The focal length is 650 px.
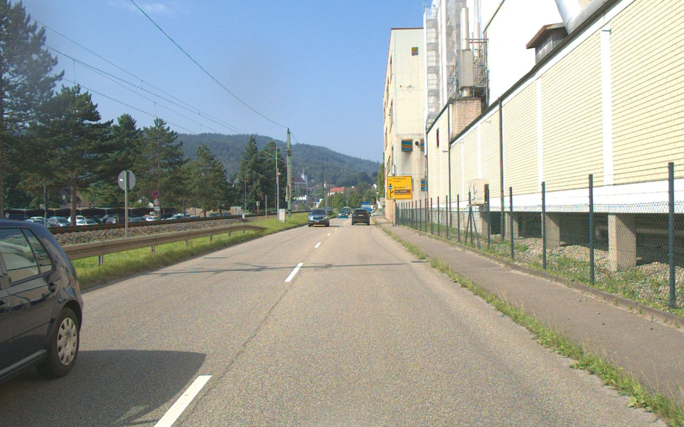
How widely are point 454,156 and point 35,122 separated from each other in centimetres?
3230

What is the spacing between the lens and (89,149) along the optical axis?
5680cm

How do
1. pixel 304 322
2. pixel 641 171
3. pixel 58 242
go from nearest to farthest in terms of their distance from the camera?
pixel 58 242 → pixel 304 322 → pixel 641 171

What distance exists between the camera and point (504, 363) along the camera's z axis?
6.58m

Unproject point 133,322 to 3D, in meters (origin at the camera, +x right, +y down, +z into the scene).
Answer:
(-2.89, 1.43, 9.04)

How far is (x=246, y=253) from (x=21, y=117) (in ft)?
113

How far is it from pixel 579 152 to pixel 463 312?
6253mm

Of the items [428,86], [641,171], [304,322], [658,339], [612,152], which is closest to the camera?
[658,339]

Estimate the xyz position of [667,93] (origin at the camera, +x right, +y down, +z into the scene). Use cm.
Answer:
(510, -179, 995)

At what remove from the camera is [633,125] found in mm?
11284

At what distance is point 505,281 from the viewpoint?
13.0m

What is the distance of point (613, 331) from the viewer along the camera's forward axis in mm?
7636

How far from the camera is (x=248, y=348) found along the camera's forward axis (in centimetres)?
724

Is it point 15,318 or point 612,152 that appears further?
point 612,152

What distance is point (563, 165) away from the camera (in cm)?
1550

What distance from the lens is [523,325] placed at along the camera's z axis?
862 centimetres

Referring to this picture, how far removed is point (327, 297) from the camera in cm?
1167

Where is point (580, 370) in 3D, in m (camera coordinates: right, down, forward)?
(2.32, 1.46, 6.22)

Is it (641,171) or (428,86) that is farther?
(428,86)

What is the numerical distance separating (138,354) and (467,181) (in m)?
25.8

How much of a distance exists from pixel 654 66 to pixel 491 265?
7.49 m

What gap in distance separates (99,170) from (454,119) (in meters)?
34.4

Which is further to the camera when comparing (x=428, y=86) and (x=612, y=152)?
(x=428, y=86)
